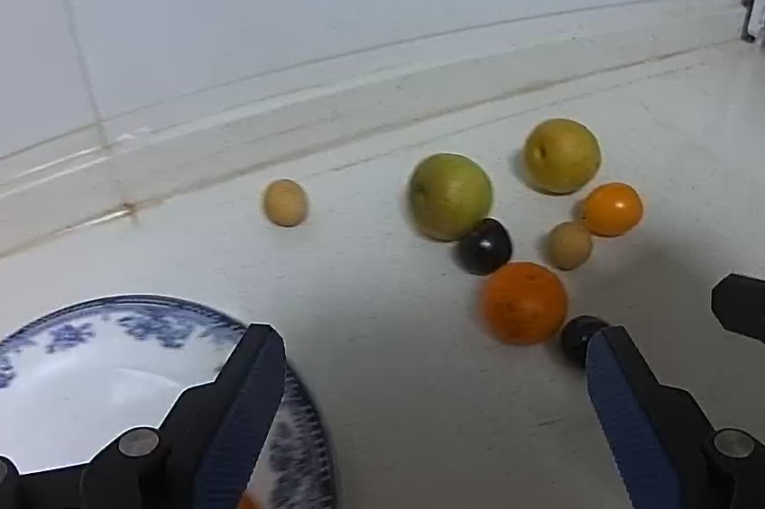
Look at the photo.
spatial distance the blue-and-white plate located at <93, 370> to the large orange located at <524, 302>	8 inches
